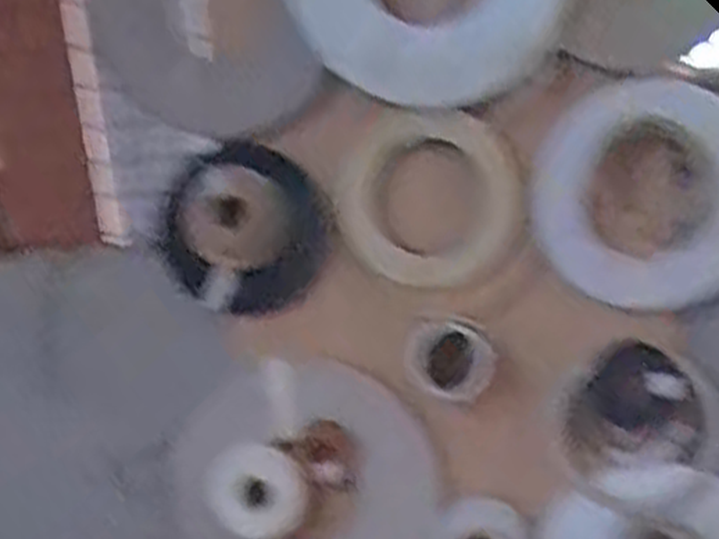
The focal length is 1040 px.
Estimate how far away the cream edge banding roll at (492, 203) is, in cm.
145.4
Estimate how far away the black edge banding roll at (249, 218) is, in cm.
153.6
